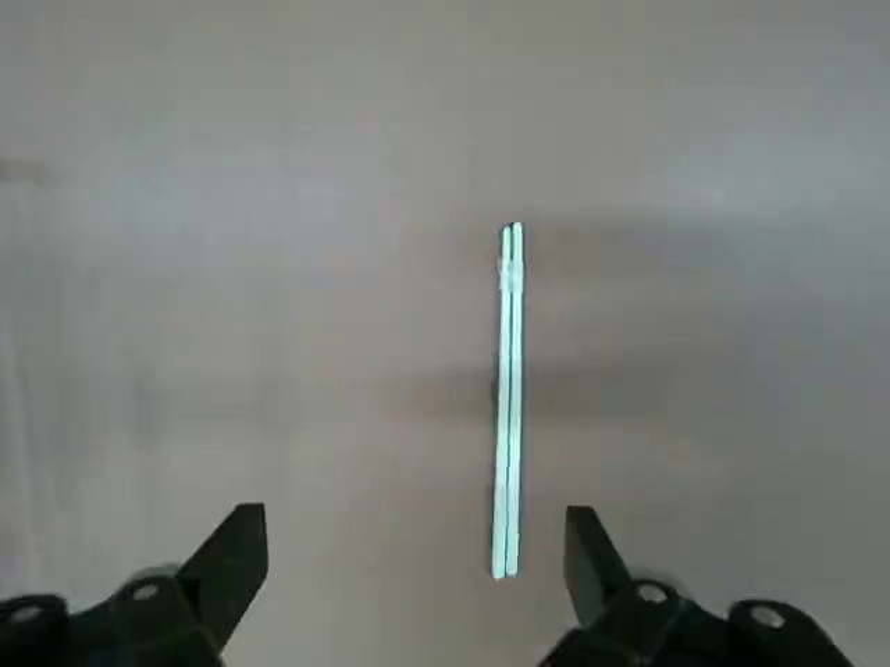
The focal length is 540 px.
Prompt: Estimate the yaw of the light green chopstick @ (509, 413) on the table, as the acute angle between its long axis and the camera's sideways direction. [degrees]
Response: About 89°.

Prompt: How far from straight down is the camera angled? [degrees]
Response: About 10°.

